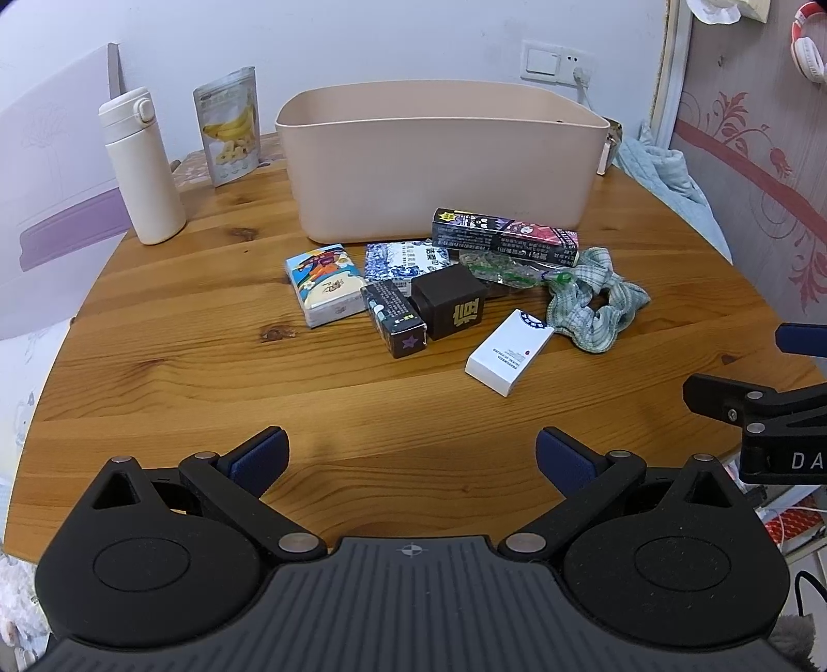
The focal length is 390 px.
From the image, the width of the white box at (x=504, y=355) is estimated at 3 cm.
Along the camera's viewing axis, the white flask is 27 cm out.
